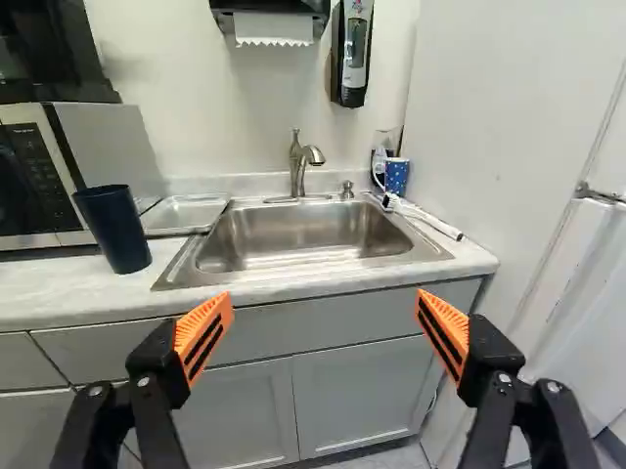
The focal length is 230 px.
In this photo, the way the blue spotted cup seen at (396, 175) must go, left or right, to reach the dark blue cup seen at (115, 230) is left.
the depth move for the dark blue cup seen at (115, 230) to reach the steel sink seen at (304, 239), relative to the camera, is farther
the dark blue cup seen at (115, 230) is the destination; in depth from the camera, the blue spotted cup seen at (396, 175) goes closer
